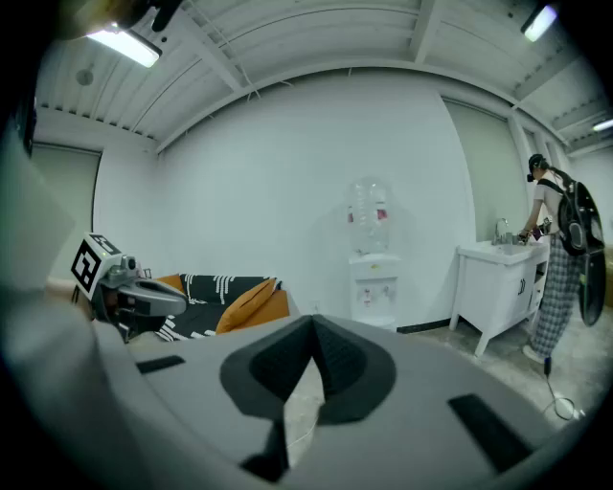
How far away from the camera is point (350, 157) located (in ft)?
3.602

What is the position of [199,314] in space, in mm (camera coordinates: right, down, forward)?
(-1063, 699, 1127)

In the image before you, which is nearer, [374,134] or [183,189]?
[374,134]

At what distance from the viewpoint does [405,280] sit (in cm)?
106.9

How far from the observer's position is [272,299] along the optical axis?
3.643 feet

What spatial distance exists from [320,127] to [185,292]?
2.563 m

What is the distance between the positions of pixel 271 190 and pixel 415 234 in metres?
1.307

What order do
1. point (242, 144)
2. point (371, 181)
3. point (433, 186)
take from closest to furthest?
point (371, 181)
point (433, 186)
point (242, 144)

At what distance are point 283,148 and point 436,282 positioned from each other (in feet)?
6.062

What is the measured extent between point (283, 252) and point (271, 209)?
0.412m

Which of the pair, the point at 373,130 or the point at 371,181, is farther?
the point at 373,130

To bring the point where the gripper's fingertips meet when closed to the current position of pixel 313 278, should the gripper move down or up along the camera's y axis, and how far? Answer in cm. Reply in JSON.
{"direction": "down", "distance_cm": 25.7}

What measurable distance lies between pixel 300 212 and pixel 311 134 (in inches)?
29.75

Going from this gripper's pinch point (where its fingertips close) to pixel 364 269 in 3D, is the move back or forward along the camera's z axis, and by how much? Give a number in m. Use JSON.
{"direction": "forward", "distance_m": 0.671}

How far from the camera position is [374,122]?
1019 millimetres

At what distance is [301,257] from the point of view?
1.257m

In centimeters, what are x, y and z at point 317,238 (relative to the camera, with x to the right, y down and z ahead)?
(7.3, -3.4, 121.0)

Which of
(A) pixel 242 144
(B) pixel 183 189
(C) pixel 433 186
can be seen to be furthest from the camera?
(B) pixel 183 189

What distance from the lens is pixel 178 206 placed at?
1.628 m

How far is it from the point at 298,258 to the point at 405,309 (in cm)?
107.0

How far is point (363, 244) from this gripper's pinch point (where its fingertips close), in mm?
812

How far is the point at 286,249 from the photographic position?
4.207 feet

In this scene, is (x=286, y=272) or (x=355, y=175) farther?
(x=286, y=272)

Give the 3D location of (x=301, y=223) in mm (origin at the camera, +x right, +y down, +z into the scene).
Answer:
(-66, -166, 1233)

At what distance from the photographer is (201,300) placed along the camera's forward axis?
149.2 cm

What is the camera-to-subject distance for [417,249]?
3.379 feet

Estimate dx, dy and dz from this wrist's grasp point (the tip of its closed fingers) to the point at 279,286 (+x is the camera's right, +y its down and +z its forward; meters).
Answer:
(-0.272, 0.360, 1.205)
